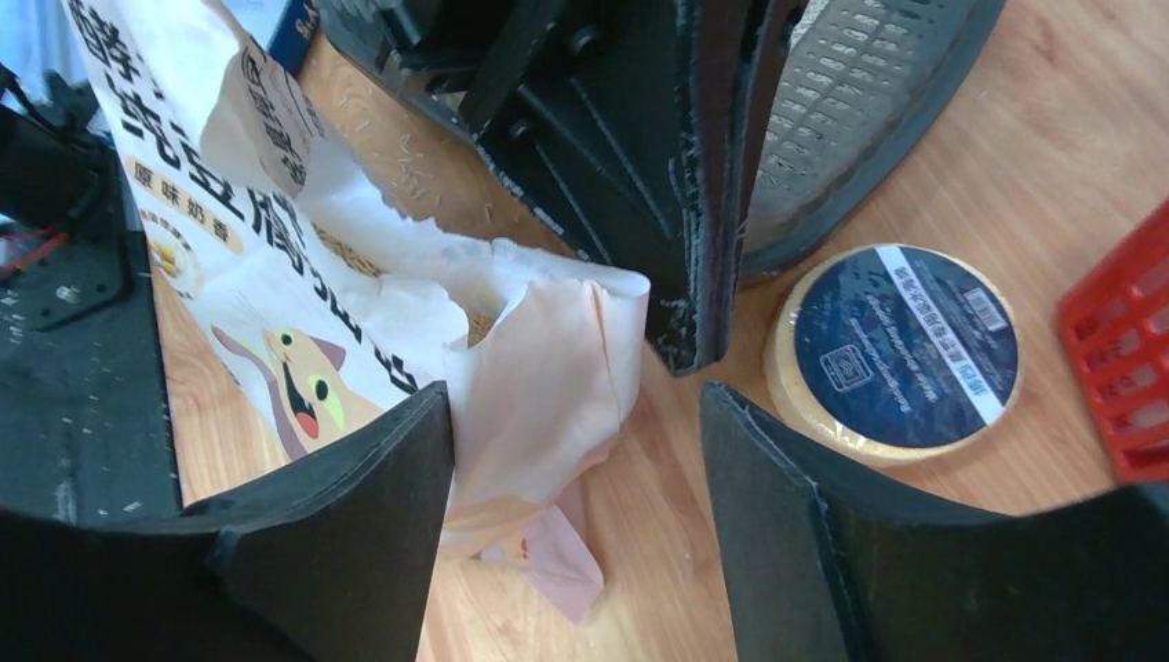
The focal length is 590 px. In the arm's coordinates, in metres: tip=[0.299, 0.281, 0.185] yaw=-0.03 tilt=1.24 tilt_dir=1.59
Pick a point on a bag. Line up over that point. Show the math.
Bag: at (565, 306)
Going straight down, the gripper lands at: (554, 399)
Error right in the image ~ 0.006 m
Error up in the image ~ 0.016 m
Image right, in the arm's axes = (cos(yaw), sin(yaw)) = (cos(-0.03), sin(-0.03)) = (1.000, -0.030)
Image up, in the arm's axes = (-sin(yaw), cos(yaw)) = (0.030, 1.000)
Move = error right * image right + error up * image up = 0.006 * (1.000, -0.030) + 0.016 * (0.030, 1.000) = (0.006, 0.016) m
New position = tip + move = (0.299, 0.281) + (0.006, 0.016) = (0.305, 0.297) m
Distance to move = sqrt(0.006**2 + 0.016**2) = 0.017 m
Lined up to begin with (within 0.02 m)? 0.017 < 0.02, so yes
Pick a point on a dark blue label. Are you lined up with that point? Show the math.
Dark blue label: at (907, 345)
Going straight down, the gripper lands at: (554, 399)
Error right in the image ~ 0.137 m
Error up in the image ~ 0.050 m
Image right, in the arm's axes = (cos(yaw), sin(yaw)) = (cos(-0.03), sin(-0.03)) = (1.000, -0.030)
Image up, in the arm's axes = (-sin(yaw), cos(yaw)) = (0.030, 1.000)
Move = error right * image right + error up * image up = 0.137 * (1.000, -0.030) + 0.050 * (0.030, 1.000) = (0.139, 0.046) m
New position = tip + move = (0.299, 0.281) + (0.139, 0.046) = (0.438, 0.327) m
Distance to move = sqrt(0.139**2 + 0.046**2) = 0.146 m
Lined up (within 0.02 m)? 0.146 >= 0.02, so no
